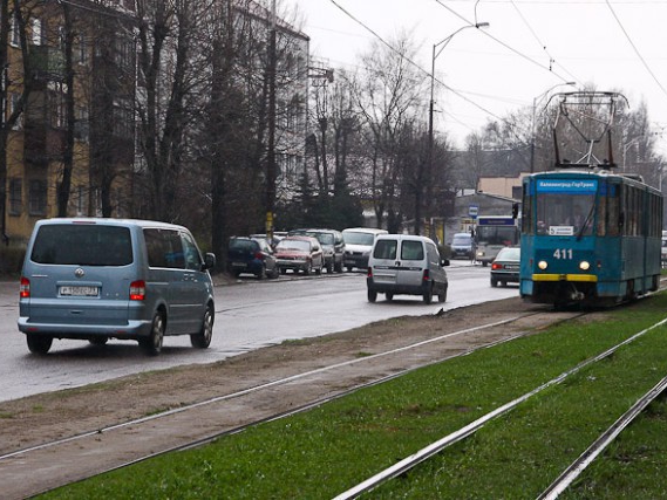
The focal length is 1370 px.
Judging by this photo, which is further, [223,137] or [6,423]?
[223,137]

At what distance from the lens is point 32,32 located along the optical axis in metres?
45.6

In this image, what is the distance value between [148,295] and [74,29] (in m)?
28.1

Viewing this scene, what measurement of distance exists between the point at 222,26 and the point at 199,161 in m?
4.69

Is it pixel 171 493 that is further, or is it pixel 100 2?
pixel 100 2

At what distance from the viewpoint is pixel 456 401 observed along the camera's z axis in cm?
1245

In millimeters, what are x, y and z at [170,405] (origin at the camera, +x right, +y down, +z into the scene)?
(-1509, 1444, 12669)

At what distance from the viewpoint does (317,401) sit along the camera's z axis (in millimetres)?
13038

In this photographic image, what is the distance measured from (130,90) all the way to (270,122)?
5.78 meters

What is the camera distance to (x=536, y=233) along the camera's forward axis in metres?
29.7

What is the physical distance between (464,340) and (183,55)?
1002 inches

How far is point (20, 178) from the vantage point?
54504 millimetres

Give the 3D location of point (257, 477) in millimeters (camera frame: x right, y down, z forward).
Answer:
(-464, 1384, 8333)

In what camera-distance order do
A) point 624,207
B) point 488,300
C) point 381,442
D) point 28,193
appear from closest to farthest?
point 381,442
point 624,207
point 488,300
point 28,193

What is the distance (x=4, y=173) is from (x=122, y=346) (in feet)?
74.8

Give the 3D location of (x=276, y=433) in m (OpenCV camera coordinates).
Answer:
(-0.43, 1.38, 10.29)

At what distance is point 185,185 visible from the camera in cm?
4896

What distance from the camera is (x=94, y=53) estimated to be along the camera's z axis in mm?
46380

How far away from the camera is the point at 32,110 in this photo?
1893 inches

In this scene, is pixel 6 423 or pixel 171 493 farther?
pixel 6 423

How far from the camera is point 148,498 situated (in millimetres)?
7641

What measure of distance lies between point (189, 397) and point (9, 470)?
454cm

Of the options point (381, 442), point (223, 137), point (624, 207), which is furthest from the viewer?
point (223, 137)
